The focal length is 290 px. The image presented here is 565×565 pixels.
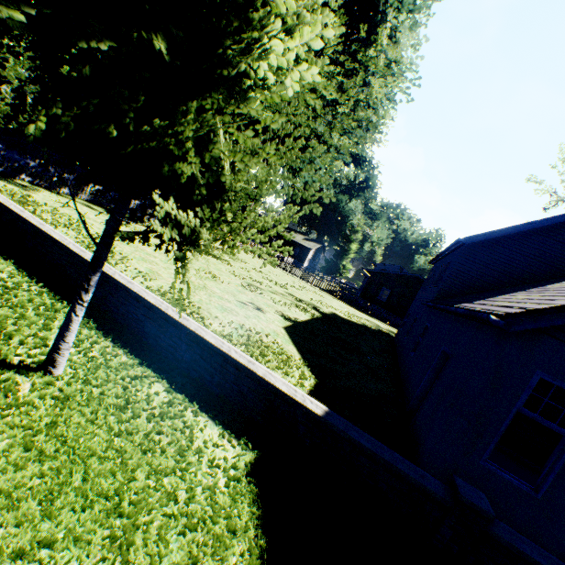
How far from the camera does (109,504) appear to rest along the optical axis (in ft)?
8.86

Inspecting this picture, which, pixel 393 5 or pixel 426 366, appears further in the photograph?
pixel 393 5

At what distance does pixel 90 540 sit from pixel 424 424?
676 cm

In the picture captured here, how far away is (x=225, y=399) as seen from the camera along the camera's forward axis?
503 centimetres

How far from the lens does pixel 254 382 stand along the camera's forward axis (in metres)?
4.94

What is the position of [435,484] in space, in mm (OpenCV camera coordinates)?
(2125, 2824, 4050)

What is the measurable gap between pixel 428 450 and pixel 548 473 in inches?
77.5

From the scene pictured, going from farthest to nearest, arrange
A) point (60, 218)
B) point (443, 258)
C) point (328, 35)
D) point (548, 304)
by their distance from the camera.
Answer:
point (443, 258)
point (60, 218)
point (548, 304)
point (328, 35)

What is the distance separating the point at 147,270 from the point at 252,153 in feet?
25.3

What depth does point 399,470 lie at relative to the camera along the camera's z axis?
4.12 m

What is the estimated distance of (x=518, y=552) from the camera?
11.9 ft

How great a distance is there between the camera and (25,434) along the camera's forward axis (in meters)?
2.99

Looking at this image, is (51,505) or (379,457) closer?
(51,505)

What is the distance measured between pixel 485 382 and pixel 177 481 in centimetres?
557

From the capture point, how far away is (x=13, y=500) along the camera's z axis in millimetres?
2402

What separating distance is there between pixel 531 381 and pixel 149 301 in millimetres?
7313

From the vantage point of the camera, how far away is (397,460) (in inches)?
166

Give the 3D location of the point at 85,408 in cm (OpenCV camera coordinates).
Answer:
(-239, 153, 357)

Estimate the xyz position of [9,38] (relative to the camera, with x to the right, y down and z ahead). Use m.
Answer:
(-2.24, -1.99, 2.44)

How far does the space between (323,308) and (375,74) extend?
2140cm

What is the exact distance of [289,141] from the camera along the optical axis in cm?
429

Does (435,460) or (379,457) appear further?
(435,460)

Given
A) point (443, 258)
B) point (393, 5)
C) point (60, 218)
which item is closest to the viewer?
point (60, 218)
